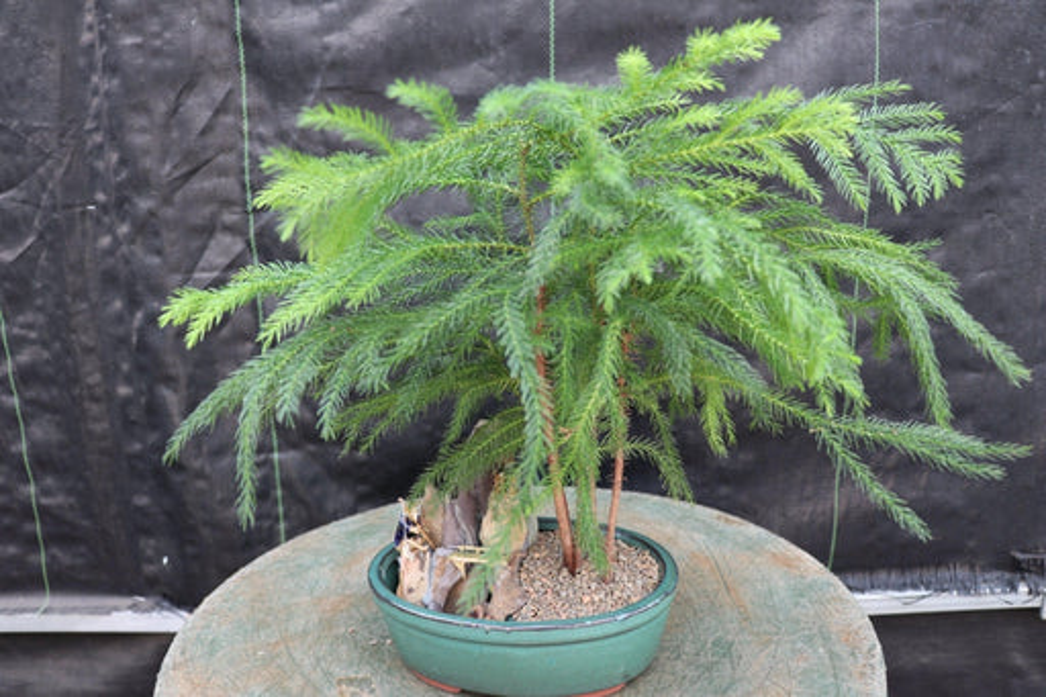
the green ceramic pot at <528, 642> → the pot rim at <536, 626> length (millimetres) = 12
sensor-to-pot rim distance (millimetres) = 804
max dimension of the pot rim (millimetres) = 202
